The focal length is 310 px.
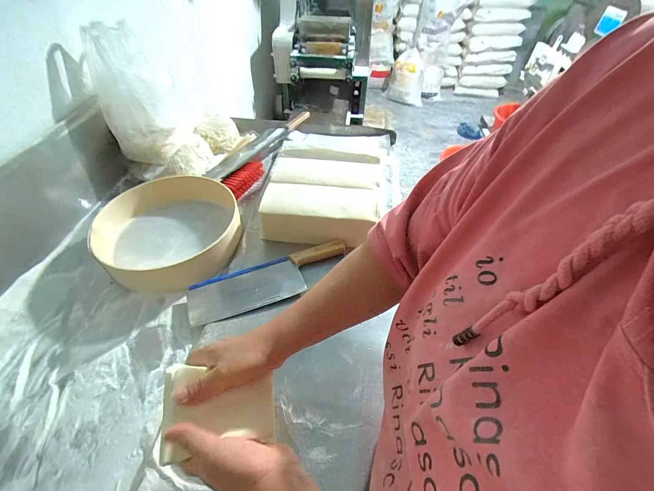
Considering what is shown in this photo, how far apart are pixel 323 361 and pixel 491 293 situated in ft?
1.18

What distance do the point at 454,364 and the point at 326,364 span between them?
0.32 meters

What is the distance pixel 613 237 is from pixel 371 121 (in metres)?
2.53

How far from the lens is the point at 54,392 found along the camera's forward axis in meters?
0.49

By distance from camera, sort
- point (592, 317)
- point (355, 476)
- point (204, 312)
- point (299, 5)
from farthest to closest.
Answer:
1. point (299, 5)
2. point (204, 312)
3. point (355, 476)
4. point (592, 317)

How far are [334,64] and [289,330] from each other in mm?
1805

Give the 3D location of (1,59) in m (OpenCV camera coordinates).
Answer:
(-0.596, -0.341, 0.571)

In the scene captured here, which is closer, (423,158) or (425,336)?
(425,336)

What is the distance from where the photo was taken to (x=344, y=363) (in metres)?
0.51

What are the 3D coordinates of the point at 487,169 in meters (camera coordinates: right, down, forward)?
(0.114, -0.054, 0.222)

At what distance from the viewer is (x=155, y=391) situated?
492 millimetres

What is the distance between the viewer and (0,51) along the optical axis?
1.866ft

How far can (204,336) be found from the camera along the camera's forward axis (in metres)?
0.55

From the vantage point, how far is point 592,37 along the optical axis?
141.5 centimetres

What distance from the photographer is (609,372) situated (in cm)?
13.0

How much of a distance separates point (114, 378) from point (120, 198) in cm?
39.2

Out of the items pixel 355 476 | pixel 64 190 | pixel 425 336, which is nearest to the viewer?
pixel 425 336

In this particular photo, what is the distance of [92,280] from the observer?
638 millimetres

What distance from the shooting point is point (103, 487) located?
0.41 meters

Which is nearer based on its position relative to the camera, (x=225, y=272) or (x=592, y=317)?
(x=592, y=317)

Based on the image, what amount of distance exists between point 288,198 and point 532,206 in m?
0.51

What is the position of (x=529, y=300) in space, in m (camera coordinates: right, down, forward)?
(0.109, 0.029, 0.167)

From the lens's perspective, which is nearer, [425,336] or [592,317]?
[592,317]
